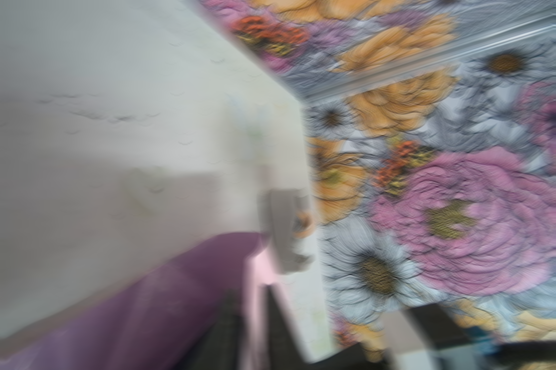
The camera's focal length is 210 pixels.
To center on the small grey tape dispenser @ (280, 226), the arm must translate right.
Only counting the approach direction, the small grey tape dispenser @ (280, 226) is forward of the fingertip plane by 7.1 in.
